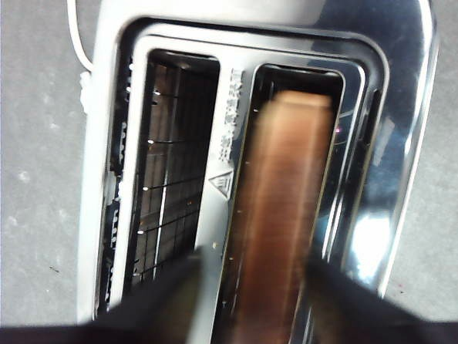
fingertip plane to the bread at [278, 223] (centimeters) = 2
